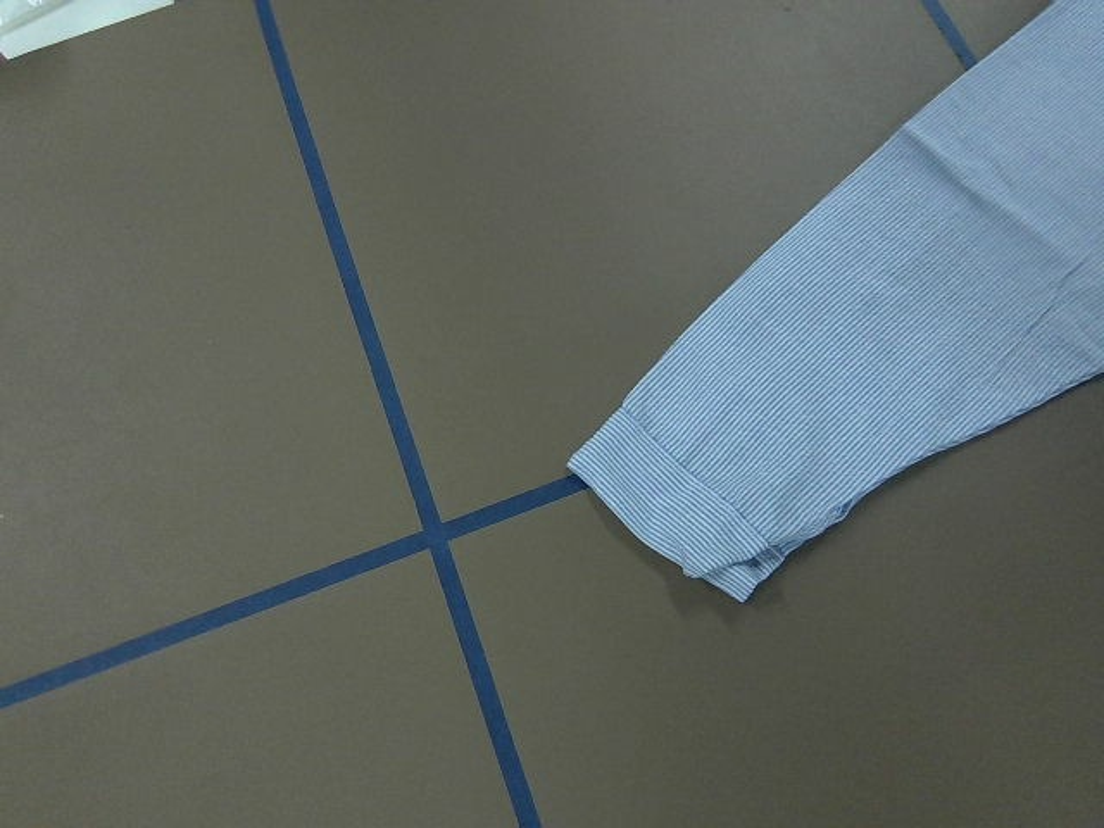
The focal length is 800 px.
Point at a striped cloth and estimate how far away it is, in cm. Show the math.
Pixel: (928, 306)
Opposite edges: (814, 210), (1006, 420)
Size in pixels = √((1006 - 814)² + (420 - 210)²) = 285 px
Real size ≈ 15.6 cm
Distance = focal length · real size / size in pixels = 800 · 15.6 / 285 = 43.8 cm
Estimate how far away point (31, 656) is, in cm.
41.0
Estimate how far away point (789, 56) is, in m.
0.499
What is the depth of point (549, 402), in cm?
44.0
